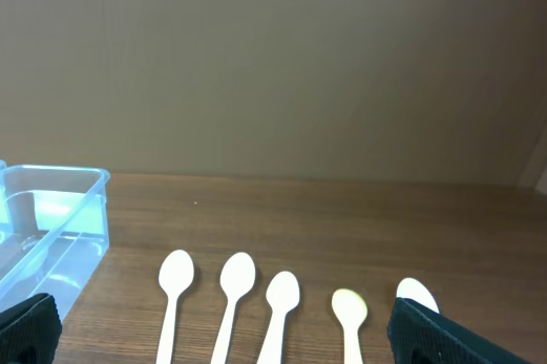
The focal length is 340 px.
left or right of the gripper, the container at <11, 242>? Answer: Confirmed: left.
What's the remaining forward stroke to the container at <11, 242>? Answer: Roughly 0.289 m.
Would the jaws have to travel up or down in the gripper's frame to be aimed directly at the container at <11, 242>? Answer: Move the gripper down.
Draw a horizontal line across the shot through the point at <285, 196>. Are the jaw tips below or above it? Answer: In the shot, the jaw tips are below the point at <285, 196>.
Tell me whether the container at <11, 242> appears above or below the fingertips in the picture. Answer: The container at <11, 242> appears above the fingertips in the picture.
